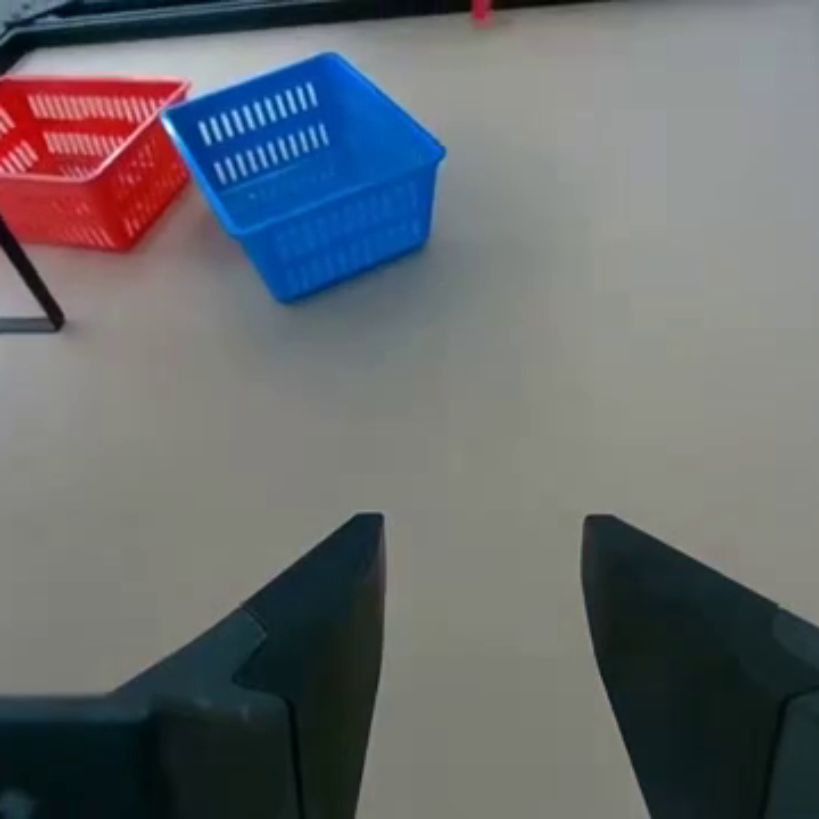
- gripper-frame offset to the blue basket at pixel <312, 160>?
- Left 8.0 cm, up 4.9 cm, forward 40.6 cm
